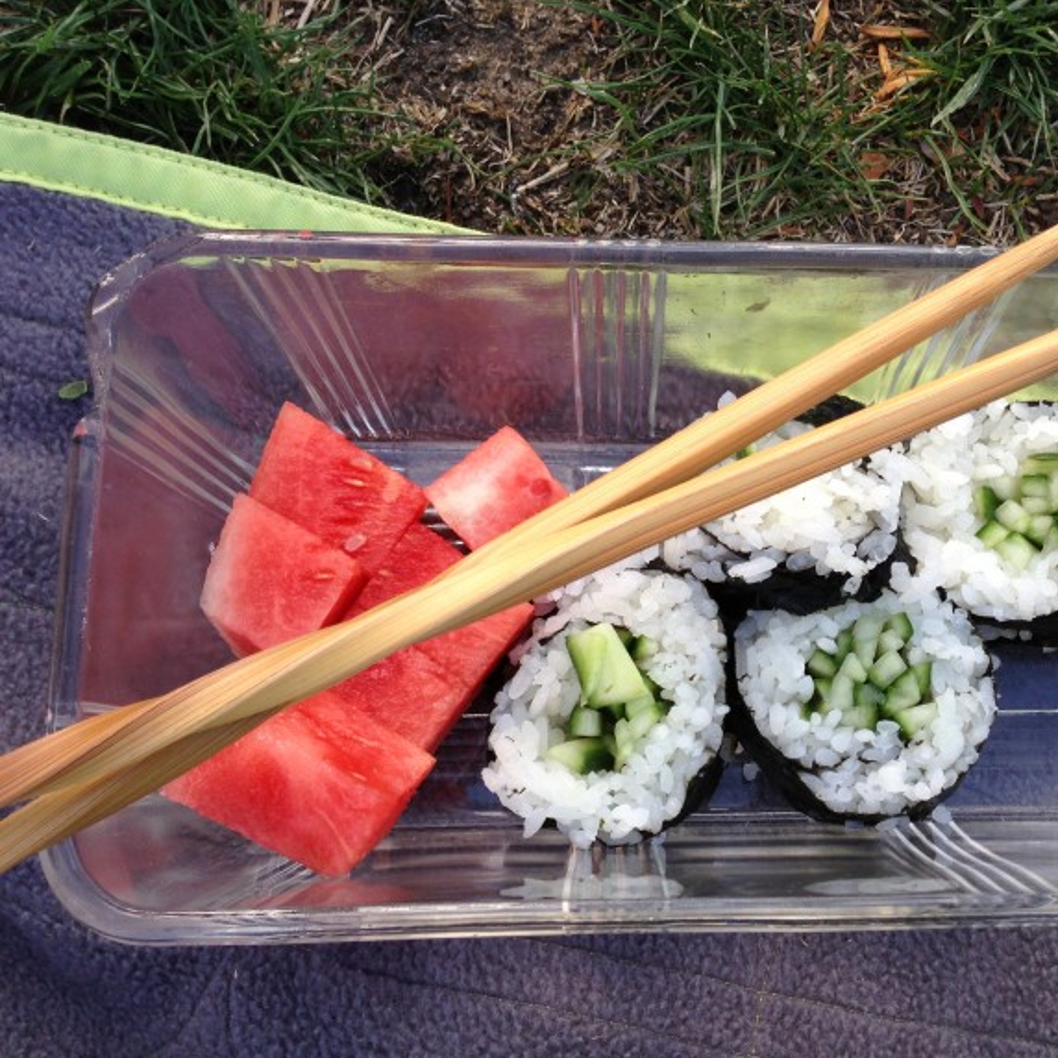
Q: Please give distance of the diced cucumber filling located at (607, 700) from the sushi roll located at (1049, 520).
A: Roughly 8.0 cm in a straight line.
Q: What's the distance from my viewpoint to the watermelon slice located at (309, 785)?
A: 29.2 cm, roughly.
